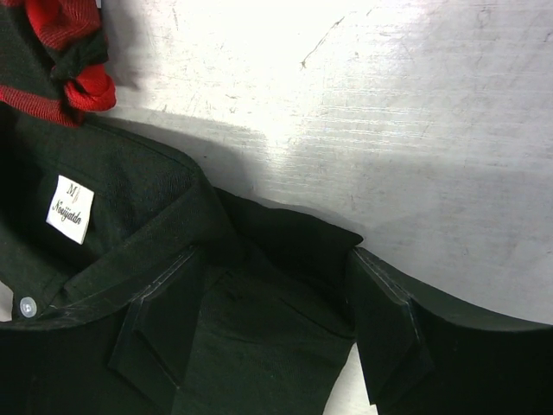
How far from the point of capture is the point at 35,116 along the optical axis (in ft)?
0.500

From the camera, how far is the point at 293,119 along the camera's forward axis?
0.443 feet

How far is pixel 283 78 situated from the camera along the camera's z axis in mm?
130

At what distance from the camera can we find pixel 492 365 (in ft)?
0.164

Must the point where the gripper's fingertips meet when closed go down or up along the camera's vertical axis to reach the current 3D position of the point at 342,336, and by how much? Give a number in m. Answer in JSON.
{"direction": "down", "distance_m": 0.039}

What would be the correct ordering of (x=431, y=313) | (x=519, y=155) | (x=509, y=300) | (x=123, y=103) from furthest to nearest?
(x=123, y=103) → (x=509, y=300) → (x=519, y=155) → (x=431, y=313)

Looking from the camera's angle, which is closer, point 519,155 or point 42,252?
point 519,155

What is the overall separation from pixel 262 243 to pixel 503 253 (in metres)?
0.093

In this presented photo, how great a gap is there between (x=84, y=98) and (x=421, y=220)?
0.146m

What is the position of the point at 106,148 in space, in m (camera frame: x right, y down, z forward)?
(-0.076, -0.026, 0.153)

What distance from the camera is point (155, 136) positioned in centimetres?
16.7

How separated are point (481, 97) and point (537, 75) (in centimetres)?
1.4

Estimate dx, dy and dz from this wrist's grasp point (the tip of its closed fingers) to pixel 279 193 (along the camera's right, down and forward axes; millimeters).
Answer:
(5, -25, 3)

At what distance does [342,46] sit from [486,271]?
0.100m

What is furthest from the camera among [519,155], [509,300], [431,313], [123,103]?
[123,103]

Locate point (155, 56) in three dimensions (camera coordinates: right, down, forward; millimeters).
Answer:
(-53, -66, 148)

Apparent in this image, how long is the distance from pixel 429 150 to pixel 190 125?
0.334 ft

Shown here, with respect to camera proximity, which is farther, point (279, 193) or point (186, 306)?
point (279, 193)

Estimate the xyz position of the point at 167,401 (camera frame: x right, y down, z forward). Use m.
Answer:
(-0.032, 0.057, 0.099)

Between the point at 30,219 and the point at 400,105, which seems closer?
the point at 400,105

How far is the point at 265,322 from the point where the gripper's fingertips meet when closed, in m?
0.037

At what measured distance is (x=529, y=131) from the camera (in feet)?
0.345

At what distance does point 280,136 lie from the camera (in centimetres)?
14.0

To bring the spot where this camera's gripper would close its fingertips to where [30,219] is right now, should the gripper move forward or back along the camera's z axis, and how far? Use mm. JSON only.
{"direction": "forward", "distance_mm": 37}

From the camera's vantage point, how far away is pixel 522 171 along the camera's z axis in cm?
11.1

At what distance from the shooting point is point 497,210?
119 millimetres

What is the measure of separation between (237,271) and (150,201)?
48mm
